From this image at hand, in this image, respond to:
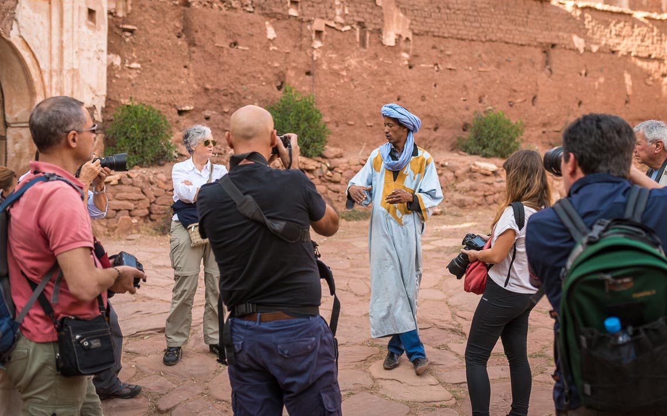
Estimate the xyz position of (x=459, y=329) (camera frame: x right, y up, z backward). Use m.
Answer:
(1.17, -1.12, -5.52)

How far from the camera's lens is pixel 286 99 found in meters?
11.8

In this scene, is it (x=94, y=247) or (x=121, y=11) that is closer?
(x=94, y=247)

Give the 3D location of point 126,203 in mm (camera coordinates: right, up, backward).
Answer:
(-3321, 80, -9578)

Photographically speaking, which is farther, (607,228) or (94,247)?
(94,247)

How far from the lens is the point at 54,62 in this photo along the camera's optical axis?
954 centimetres

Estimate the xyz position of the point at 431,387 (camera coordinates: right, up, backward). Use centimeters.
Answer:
(69, -126, -421)

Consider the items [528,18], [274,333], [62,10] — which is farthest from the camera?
[528,18]

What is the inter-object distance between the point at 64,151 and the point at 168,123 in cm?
885

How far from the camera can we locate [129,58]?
440 inches

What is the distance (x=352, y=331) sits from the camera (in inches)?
213

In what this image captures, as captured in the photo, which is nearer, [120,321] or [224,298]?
[224,298]

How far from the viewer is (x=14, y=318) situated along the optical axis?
2.33 metres

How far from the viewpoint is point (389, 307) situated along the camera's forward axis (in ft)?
14.7

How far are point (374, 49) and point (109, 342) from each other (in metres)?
12.3

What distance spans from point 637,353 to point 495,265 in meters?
1.64

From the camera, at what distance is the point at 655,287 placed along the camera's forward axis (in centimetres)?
178

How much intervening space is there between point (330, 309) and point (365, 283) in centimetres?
116

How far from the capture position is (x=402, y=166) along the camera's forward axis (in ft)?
15.0

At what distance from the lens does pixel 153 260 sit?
25.7 ft

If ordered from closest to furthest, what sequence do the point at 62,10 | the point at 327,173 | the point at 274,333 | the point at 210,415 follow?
1. the point at 274,333
2. the point at 210,415
3. the point at 62,10
4. the point at 327,173

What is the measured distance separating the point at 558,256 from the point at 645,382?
0.46 metres

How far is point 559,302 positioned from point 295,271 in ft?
3.26
